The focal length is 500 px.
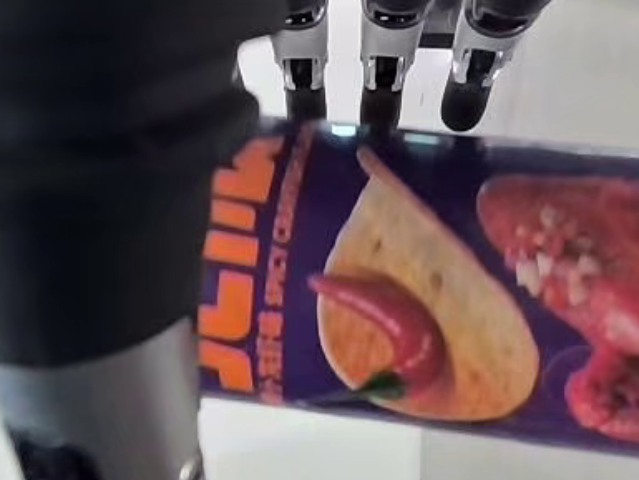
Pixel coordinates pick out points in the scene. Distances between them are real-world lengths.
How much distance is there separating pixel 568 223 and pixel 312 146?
7.3 centimetres

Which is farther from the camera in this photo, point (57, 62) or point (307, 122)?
point (307, 122)

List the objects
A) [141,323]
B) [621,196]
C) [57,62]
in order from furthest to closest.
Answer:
[621,196], [141,323], [57,62]

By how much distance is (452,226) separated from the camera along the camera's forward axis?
139 millimetres

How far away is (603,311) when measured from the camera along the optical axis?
13.2 cm

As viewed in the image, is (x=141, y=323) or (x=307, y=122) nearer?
(x=141, y=323)

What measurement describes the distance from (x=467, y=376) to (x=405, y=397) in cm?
1.8

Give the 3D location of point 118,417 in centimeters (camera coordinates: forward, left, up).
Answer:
(7.1, 2.9, -2.5)

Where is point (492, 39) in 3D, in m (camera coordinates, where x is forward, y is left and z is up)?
(0.123, -0.042, 0.049)

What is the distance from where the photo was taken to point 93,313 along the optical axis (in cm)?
6.2

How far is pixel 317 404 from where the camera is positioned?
0.146 meters

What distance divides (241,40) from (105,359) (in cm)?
4.4

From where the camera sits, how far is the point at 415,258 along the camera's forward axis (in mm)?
140

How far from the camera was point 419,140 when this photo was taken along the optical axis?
0.139 metres

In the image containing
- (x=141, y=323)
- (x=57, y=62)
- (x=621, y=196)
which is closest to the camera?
(x=57, y=62)

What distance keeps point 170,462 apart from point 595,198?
0.122m

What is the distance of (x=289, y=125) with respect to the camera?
151mm

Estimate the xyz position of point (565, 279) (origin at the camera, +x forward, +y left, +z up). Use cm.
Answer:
(13.4, -6.4, -1.0)

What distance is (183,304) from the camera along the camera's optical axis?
0.071 meters

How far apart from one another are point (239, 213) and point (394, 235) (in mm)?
44

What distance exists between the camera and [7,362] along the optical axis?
0.211 feet

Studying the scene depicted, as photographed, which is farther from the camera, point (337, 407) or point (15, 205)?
point (337, 407)
